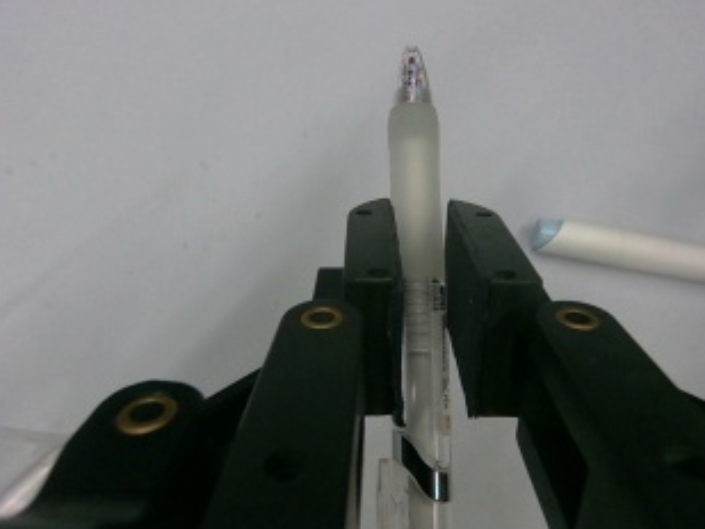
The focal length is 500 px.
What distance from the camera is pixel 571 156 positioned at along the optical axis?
192 millimetres

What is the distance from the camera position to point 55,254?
0.559 feet

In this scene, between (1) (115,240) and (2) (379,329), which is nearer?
(2) (379,329)

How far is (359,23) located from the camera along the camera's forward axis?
0.215 m

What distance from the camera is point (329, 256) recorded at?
6.82 inches

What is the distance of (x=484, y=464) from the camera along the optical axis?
0.487 ft

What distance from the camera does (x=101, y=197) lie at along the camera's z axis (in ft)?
0.587

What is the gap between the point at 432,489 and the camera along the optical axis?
0.087 meters

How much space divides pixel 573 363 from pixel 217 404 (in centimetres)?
4.9

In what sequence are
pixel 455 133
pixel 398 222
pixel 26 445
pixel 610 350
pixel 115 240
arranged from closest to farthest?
1. pixel 610 350
2. pixel 398 222
3. pixel 26 445
4. pixel 115 240
5. pixel 455 133

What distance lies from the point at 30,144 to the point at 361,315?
0.166 metres

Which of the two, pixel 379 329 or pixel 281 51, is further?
pixel 281 51

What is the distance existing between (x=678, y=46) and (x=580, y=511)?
0.777ft

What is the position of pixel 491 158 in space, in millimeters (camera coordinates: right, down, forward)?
(54, -41, 190)

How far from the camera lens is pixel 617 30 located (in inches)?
8.62

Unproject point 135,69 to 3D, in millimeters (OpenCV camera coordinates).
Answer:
(-85, -77, 201)

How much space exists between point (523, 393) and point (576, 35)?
7.85 inches
